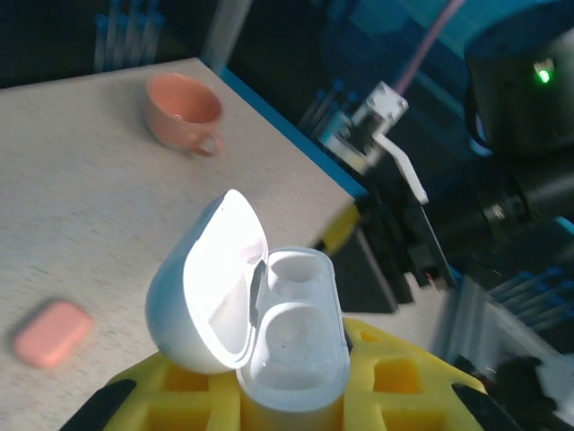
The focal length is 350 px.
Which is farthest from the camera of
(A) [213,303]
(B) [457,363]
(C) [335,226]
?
(B) [457,363]

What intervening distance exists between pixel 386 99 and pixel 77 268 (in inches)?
14.12

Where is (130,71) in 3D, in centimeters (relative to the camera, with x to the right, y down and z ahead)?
(-28.0, -25.7, 62.0)

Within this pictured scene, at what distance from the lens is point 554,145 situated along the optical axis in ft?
0.603

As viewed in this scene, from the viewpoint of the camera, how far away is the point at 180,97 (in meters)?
0.557

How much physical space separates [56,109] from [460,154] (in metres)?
0.662

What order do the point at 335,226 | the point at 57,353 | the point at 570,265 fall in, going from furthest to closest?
the point at 570,265 → the point at 57,353 → the point at 335,226

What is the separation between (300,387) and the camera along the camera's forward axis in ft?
0.205

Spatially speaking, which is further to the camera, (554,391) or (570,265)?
(570,265)

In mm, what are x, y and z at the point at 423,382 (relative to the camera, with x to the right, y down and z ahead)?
(24, 30, 62)

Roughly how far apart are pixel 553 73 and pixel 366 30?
52.9cm

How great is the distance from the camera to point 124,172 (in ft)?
1.585

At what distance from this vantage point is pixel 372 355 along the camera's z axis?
70 mm

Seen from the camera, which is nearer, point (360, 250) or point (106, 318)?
point (360, 250)

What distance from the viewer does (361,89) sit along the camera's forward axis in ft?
2.203

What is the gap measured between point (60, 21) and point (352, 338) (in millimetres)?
595

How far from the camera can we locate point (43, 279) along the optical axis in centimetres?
35.6

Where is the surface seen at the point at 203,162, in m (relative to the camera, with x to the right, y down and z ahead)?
(-0.136, -0.086, 0.568)

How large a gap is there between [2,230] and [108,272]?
0.115m

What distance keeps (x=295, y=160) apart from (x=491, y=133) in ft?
1.663

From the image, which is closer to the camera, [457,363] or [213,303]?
[213,303]

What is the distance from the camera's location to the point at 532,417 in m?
0.383

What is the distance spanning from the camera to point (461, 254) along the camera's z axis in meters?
0.230
